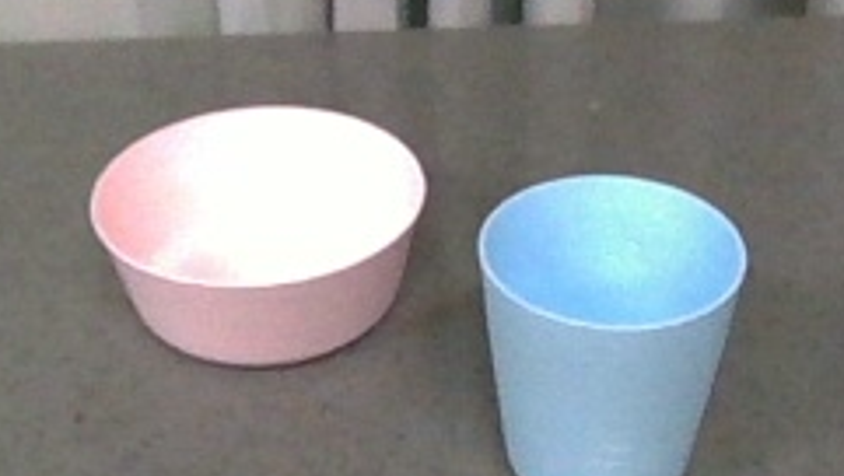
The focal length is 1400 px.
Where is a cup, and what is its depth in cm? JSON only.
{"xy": [614, 271], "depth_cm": 44.8}
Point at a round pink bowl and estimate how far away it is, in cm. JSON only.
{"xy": [250, 225], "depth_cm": 56.1}
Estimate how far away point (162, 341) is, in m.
0.507
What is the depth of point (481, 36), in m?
0.731
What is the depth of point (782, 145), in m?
0.628
